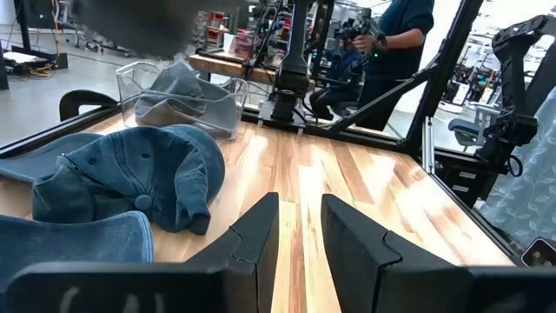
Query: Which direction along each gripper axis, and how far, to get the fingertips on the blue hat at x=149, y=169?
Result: left 174 millimeters, down 77 millimeters and forward 228 millimeters
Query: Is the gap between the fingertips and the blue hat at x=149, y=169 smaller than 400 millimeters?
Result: yes
